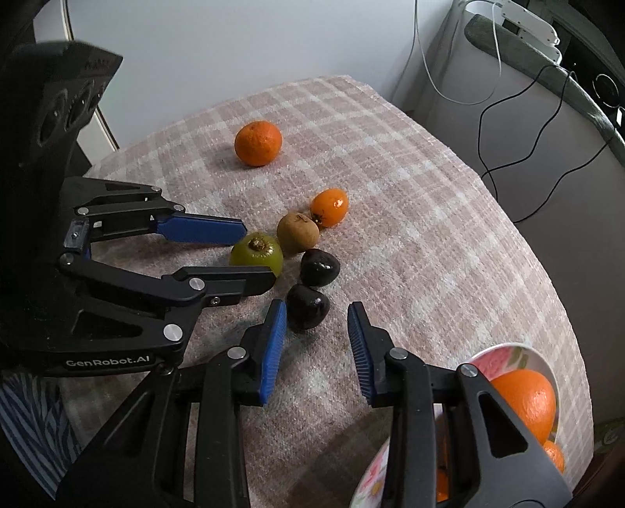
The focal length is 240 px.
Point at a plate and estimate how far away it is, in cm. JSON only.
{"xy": [502, 358], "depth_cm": 10.2}
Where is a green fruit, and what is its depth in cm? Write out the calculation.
Position in the image: (259, 249)
Edge pixels: (234, 245), (283, 258)
Apparent size = √((283 − 234)² + (258 − 245)²) = 51 px
Actual size ≈ 2.9 cm
Distance = focal length × actual size / apparent size = 240 × 2.9 / 51 = 13.6 cm
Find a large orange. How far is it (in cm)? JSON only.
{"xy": [259, 140], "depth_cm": 17.3}
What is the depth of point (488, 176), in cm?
40.1
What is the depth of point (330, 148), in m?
0.209
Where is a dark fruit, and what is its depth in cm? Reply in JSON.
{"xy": [307, 306], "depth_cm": 12.6}
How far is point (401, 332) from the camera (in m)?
0.139
